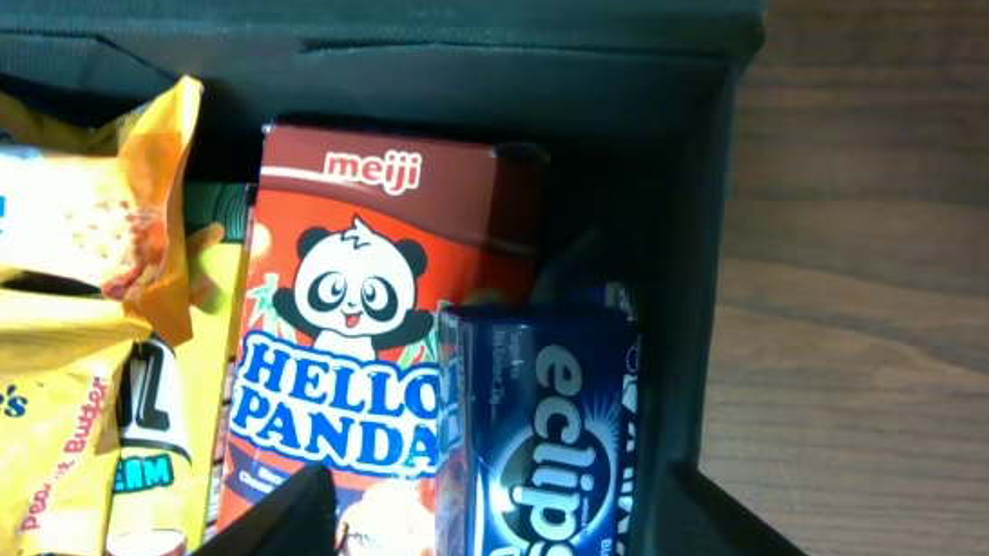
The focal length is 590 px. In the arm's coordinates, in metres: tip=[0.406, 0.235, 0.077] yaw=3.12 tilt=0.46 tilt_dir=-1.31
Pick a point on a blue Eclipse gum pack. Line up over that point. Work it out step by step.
Blue Eclipse gum pack: at (535, 484)
Where the gripper would land: (501, 470)
Offset right in the image: about 0.006 m
Offset up in the image: about -0.003 m
Image right, in the arm's axes = (cos(yaw), sin(yaw)) = (cos(3.12), sin(3.12)) = (-1.000, 0.022)
Image up, in the arm's axes = (-sin(yaw), cos(yaw)) = (-0.022, -1.000)
Move = offset right * image right + offset up * image up = 0.006 * (-1.000, 0.022) + (-0.003) * (-0.022, -1.000) = (-0.006, 0.003) m
New position = tip + move = (0.406, 0.235) + (-0.006, 0.003) = (0.400, 0.238) m
Distance to move = sqrt((-0.006)^2 + 0.003^2) = 0.007 m
Lined up to begin with (within 0.02 m)? 0.007 < 0.02, so yes
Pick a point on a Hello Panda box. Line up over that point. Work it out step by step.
Hello Panda box: at (393, 238)
Where the gripper would land: (501, 470)
Offset right in the image: about -0.027 m
Offset up in the image: about 0.047 m
Image right, in the arm's axes = (cos(yaw), sin(yaw)) = (cos(3.12), sin(3.12)) = (-1.000, 0.022)
Image up, in the arm's axes = (-sin(yaw), cos(yaw)) = (-0.022, -1.000)
Move = offset right * image right + offset up * image up = -0.027 * (-1.000, 0.022) + 0.047 * (-0.022, -1.000) = (0.026, -0.048) m
New position = tip + move = (0.406, 0.235) + (0.026, -0.048) = (0.432, 0.187) m
Distance to move = sqrt(0.026^2 + (-0.048)^2) = 0.055 m
Lined up to begin with (within 0.02 m)? 0.055 >= 0.02, so no
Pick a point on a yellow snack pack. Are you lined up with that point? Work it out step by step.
Yellow snack pack: at (19, 352)
Where the gripper would land: (501, 470)
Offset right in the image: about -0.116 m
Offset up in the image: about 0.020 m
Image right, in the arm's axes = (cos(yaw), sin(yaw)) = (cos(3.12), sin(3.12)) = (-1.000, 0.022)
Image up, in the arm's axes = (-sin(yaw), cos(yaw)) = (-0.022, -1.000)
Move = offset right * image right + offset up * image up = -0.116 * (-1.000, 0.022) + 0.020 * (-0.022, -1.000) = (0.116, -0.023) m
New position = tip + move = (0.406, 0.235) + (0.116, -0.023) = (0.522, 0.212) m
Distance to move = sqrt(0.116^2 + (-0.023)^2) = 0.118 m
Lined up (within 0.02 m)? 0.118 >= 0.02, so no
